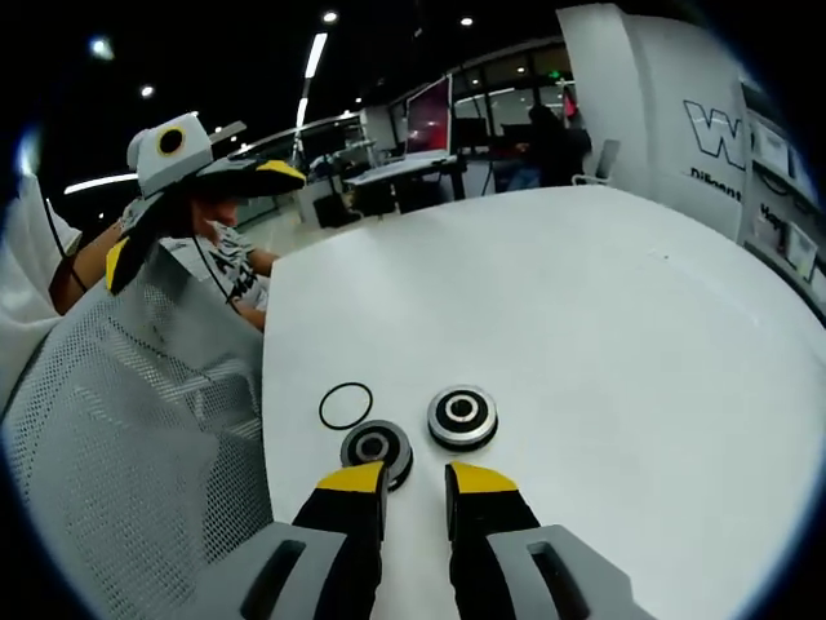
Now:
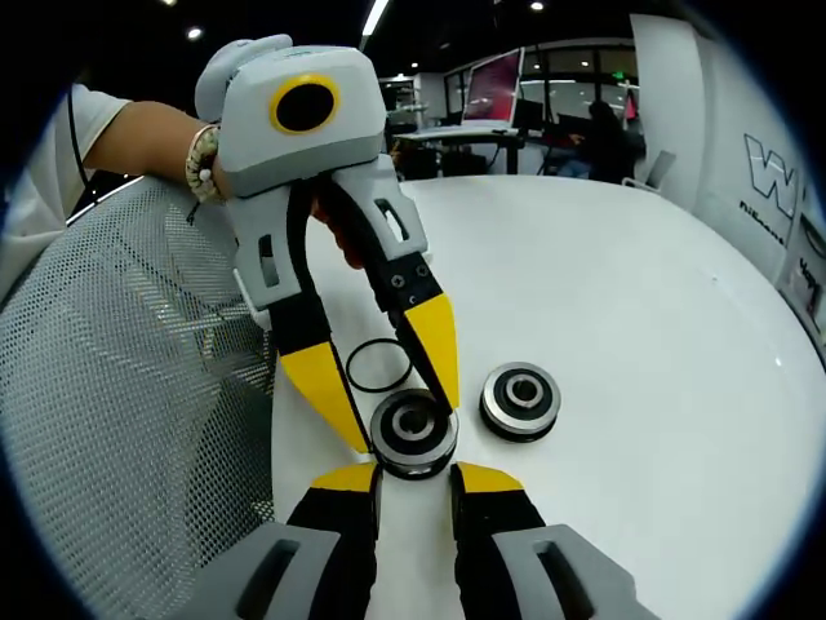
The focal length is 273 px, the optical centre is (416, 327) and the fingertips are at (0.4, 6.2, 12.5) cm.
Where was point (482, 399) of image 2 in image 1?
[428, 420]
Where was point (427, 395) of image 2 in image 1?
[382, 425]
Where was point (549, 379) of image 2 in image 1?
[484, 394]
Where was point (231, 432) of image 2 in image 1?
[231, 479]
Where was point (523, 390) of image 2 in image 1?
[460, 408]
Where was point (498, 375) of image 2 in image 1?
[440, 398]
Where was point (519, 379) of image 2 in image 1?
[456, 399]
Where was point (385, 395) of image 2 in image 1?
[349, 430]
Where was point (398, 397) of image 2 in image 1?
[359, 429]
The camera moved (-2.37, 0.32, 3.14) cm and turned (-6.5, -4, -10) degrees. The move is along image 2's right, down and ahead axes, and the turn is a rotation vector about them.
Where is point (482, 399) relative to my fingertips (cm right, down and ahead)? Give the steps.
Match in image 1: (428, 420)
Lens distortion: small
Corrected for the turn = (428, 420) rotated by (6.5, 4, 10) degrees = (433, 389)
Parallax in x = 433 - 482 = -49 px
Pixels from centre = 433 - 416 = 17 px
Depth = (focal length * move right - pixels from centre * move ahead) / parallax = (273 * (-2.37) - 17 * 3.14) / (-49) = (-647.01 - 53.38) / (-49) = -700.39 / (-49) = 14.3 cm
Right of the camera ≈ 3.6 cm
Down from the camera ≈ 3.9 cm
From the fingertips = (right, down, depth) - fingertips = (3.6, 3.9, 14.3) - (0.4, 6.2, 12.5) = (3.2, -2.3, 1.8) cm
Between the fingers? no
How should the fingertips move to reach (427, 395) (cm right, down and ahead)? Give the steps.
Match in image 1: (382, 425)
Lens distortion: too large to triangulate
Depth ≈ 13.2 cm
Right of the camera = (x - centre x) * depth / focal length = (427 - 416) * 13.2 / 273 = 0.5 cm
Down from the camera = (y - centre y) * depth / focal length = (395 - 327) * 13.2 / 273 = 3.3 cm
From the fingertips = (right, down, depth) - fingertips = (0.5, 3.3, 13.2) - (0.4, 6.2, 12.5) = (0.1, -2.9, 0.7) cm
Between the fingers? no
